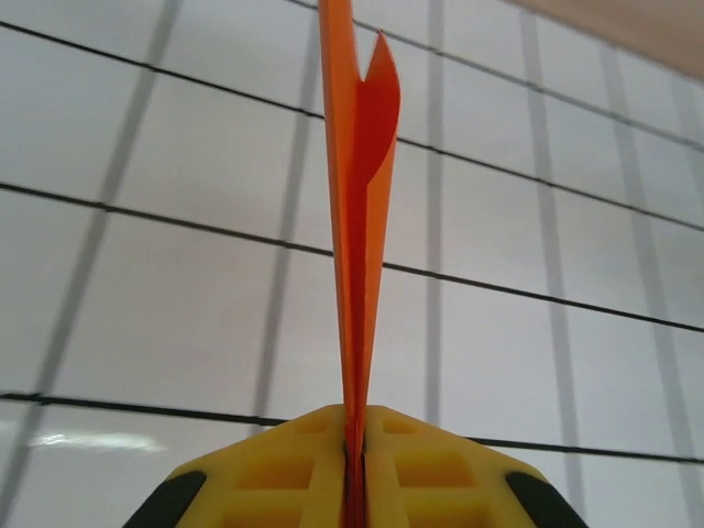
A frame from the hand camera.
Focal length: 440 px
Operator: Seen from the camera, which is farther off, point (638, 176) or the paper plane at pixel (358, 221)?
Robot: Point (638, 176) is further.
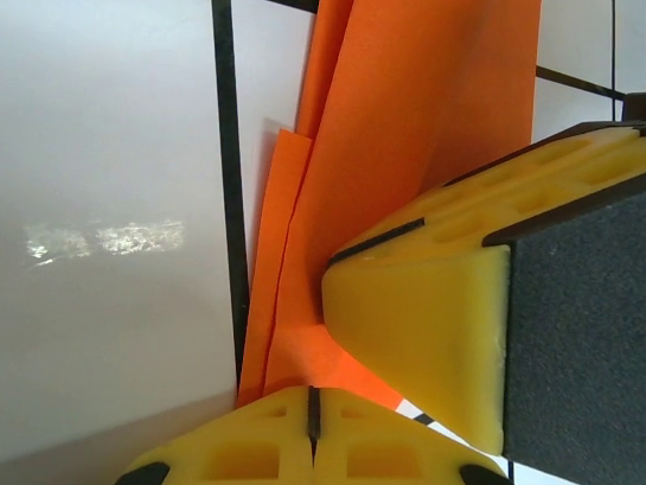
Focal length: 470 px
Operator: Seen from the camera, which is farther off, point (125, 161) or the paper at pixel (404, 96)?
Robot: The paper at pixel (404, 96) is further.
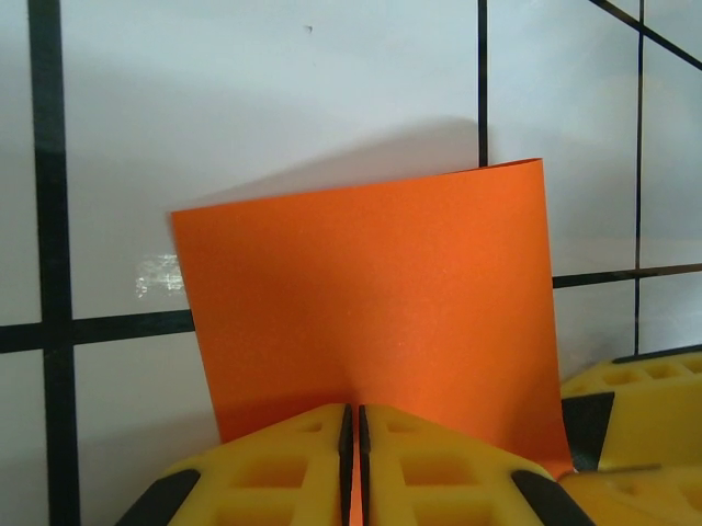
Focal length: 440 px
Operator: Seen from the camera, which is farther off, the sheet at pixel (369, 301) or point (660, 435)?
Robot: Point (660, 435) is further.
